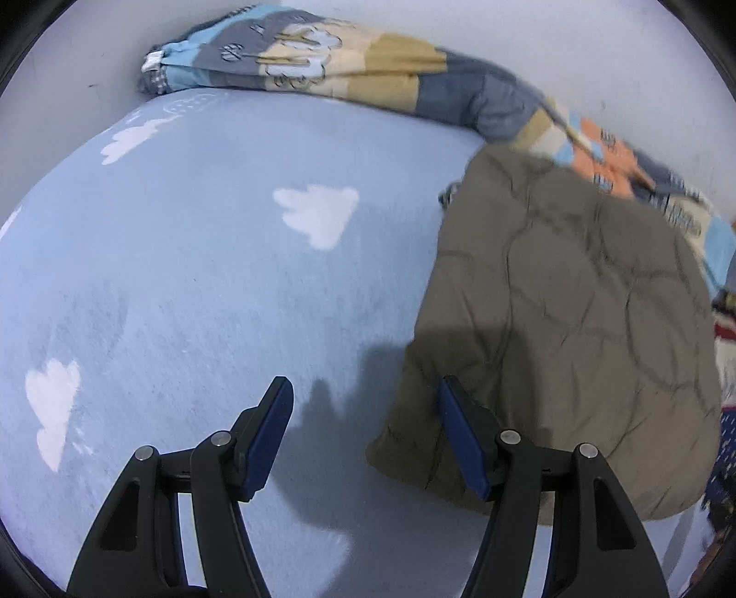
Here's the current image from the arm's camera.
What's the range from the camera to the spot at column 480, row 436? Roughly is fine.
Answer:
Approximately 7 centimeters
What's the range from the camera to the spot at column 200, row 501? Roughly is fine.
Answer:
Approximately 5 centimeters
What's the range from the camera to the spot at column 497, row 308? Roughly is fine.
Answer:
Approximately 12 centimeters
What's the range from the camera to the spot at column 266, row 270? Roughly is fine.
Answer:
Approximately 18 centimeters
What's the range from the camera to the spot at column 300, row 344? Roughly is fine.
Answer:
Approximately 16 centimeters
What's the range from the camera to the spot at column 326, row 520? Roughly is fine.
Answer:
Approximately 11 centimeters
